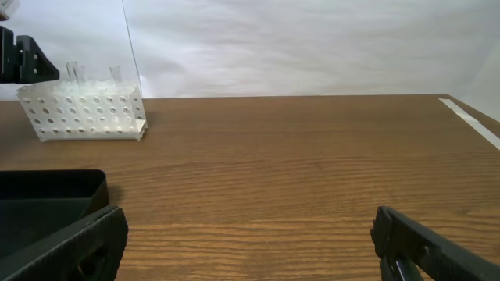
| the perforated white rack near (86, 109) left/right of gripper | Left |
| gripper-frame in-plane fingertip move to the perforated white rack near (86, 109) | 28.4 cm to the left, 8.2 cm down |
